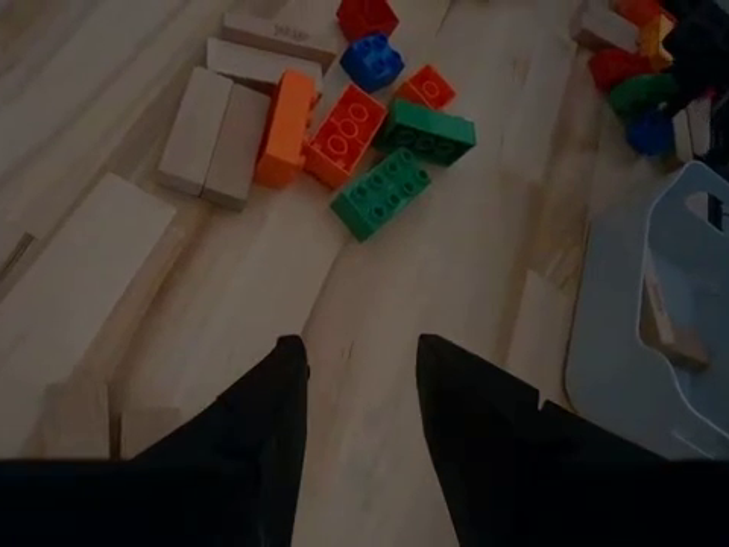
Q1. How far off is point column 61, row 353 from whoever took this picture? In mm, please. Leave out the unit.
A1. 219

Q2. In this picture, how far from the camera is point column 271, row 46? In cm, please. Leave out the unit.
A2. 30.9

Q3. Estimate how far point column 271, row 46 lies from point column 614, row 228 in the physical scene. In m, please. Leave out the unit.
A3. 0.291

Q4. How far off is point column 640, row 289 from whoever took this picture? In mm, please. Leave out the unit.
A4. 334

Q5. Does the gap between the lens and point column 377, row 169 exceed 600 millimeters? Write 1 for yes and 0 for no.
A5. 0

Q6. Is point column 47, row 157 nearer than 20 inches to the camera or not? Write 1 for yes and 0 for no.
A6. 1

